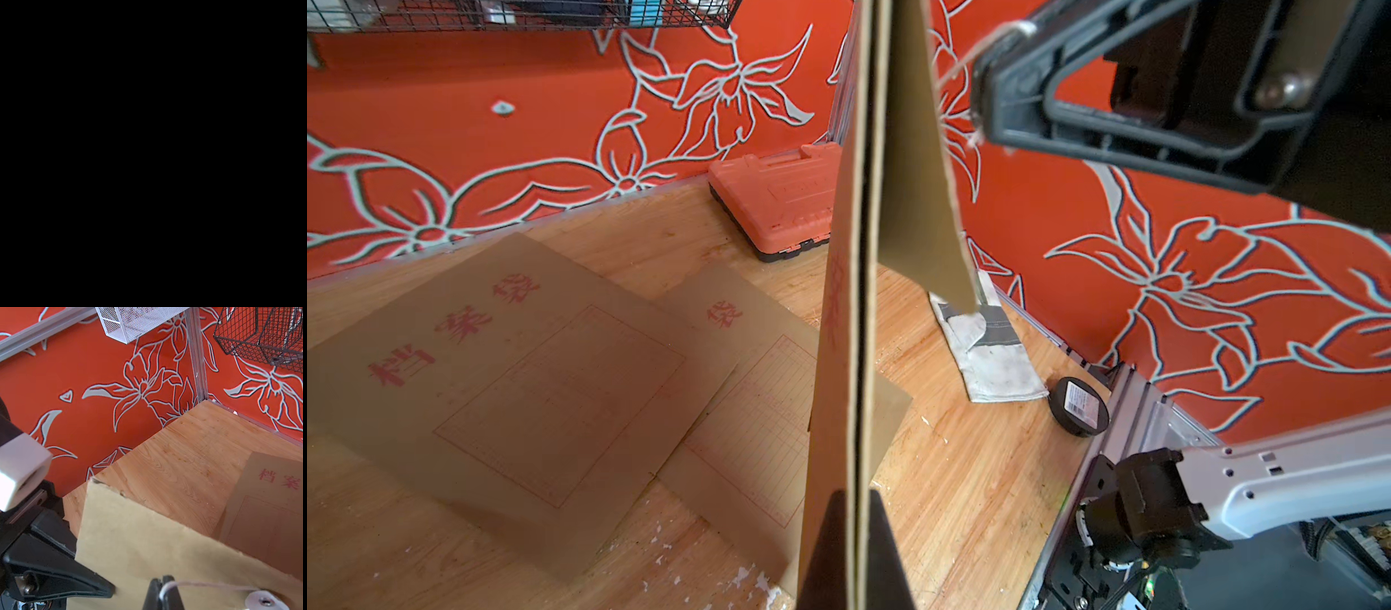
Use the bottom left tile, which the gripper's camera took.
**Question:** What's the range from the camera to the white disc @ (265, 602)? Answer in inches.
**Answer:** Roughly 4.7 in.

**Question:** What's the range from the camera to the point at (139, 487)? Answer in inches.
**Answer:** Roughly 26.8 in.

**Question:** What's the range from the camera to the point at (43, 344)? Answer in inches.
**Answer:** Roughly 23.0 in.

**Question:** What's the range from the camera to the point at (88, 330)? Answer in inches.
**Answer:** Roughly 24.3 in.

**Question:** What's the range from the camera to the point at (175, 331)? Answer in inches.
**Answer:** Roughly 29.5 in.

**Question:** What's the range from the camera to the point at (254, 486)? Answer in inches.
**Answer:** Roughly 21.8 in.

